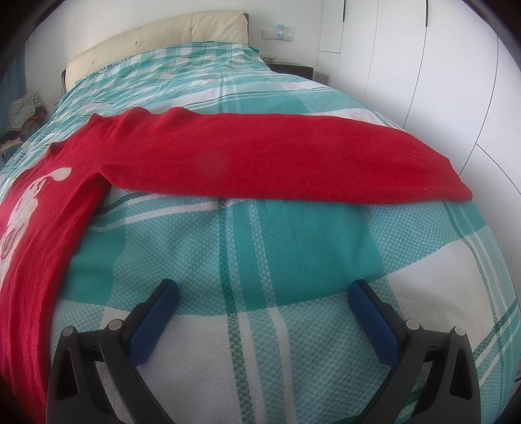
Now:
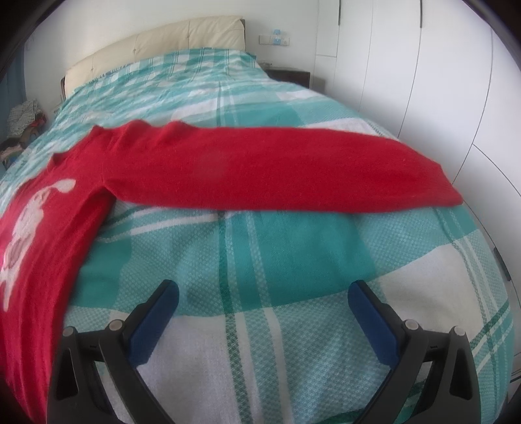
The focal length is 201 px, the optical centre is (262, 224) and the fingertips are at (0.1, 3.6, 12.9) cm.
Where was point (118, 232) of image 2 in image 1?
[111, 220]
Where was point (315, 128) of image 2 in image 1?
[321, 116]
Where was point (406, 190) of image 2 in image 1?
[416, 182]
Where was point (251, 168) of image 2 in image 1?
[255, 154]
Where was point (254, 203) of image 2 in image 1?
[258, 191]
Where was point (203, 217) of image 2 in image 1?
[203, 205]
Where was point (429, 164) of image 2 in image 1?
[438, 157]
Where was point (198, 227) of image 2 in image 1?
[197, 215]
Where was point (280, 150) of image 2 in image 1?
[285, 137]
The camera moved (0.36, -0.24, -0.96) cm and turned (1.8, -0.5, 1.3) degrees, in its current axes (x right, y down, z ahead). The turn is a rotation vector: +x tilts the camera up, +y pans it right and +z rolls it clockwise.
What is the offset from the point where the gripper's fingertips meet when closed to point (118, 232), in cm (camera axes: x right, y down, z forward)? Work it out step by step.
In image 1: (111, 220)
Lens distortion: too large to triangulate
Estimated depth ≈ 13.7 cm
Right of the camera ≈ -12.2 cm
Down from the camera ≈ 0.6 cm
From the fingertips = (right, down, depth) − fingertips = (-12.2, 0.6, 13.7) − (0.1, 3.6, 12.9) = (-12.3, -3.0, 0.8) cm
Would the fingertips close on that exact spot? no
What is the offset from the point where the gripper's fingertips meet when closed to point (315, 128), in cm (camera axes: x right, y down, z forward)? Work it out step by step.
In image 1: (321, 116)
Lens distortion: too large to triangulate
Estimated depth ≈ 18.1 cm
Right of the camera ≈ 5.3 cm
Down from the camera ≈ -9.6 cm
From the fingertips = (right, down, depth) − fingertips = (5.3, -9.6, 18.1) − (0.1, 3.6, 12.9) = (5.2, -13.2, 5.2) cm
Would the fingertips close on that exact spot? no
